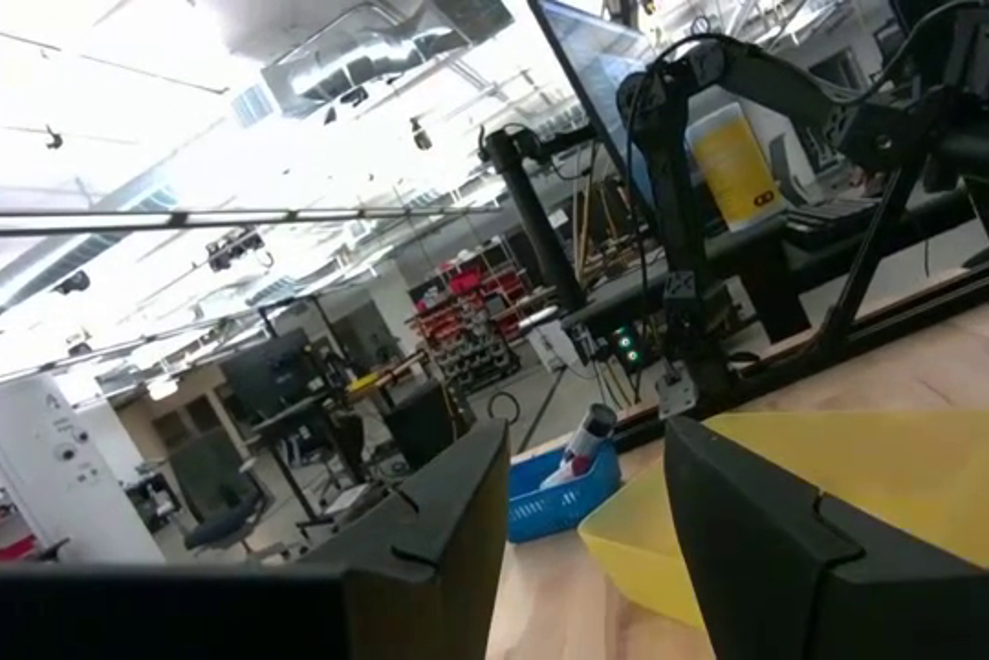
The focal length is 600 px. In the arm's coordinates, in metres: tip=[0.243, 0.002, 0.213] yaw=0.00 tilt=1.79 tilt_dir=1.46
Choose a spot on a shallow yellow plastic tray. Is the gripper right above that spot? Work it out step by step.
Shallow yellow plastic tray: pixel (920, 466)
Where the gripper would land: below the image
Error right in the image: about 0.176 m
Error up in the image: about 0.288 m
Image right, in the arm's axes = (cos(yaw), sin(yaw)) = (cos(0.00), sin(0.00)) = (1.000, 0.000)
Image up, in the arm's axes = (-sin(yaw), cos(yaw)) = (0.000, 1.000)
Move = error right * image right + error up * image up = 0.176 * (1.000, 0.000) + 0.288 * (0.000, 1.000) = (0.176, 0.288) m
Goal = tip + move = (0.243, 0.002) + (0.176, 0.288) = (0.419, 0.290) m
Distance to move = sqrt(0.176^2 + 0.288^2) = 0.338 m
Lined up (within 0.02 m)? 0.338 >= 0.02, so no
